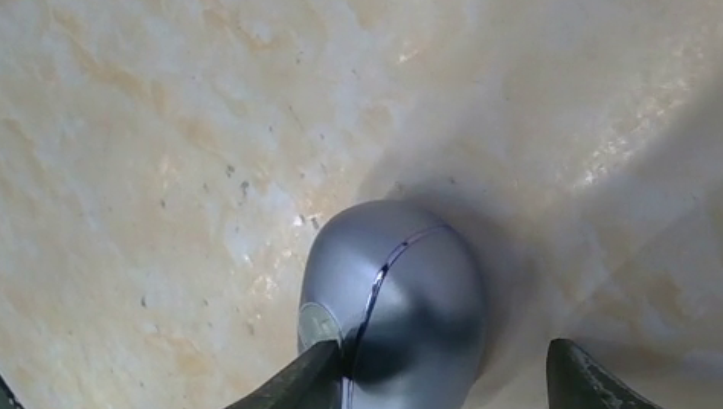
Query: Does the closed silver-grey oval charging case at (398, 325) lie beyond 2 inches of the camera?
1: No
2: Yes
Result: 2: Yes
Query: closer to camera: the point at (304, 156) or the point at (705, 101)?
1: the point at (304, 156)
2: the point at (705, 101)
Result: 2: the point at (705, 101)
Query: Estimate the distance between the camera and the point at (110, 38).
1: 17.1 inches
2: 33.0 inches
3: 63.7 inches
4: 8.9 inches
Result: 4: 8.9 inches
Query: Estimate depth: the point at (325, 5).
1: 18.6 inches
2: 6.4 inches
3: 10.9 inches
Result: 2: 6.4 inches
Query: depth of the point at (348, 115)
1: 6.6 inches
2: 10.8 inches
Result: 1: 6.6 inches
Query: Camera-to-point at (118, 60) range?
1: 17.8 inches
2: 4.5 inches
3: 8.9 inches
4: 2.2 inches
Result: 3: 8.9 inches
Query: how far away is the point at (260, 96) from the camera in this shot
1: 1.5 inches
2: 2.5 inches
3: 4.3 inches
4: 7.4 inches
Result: 4: 7.4 inches
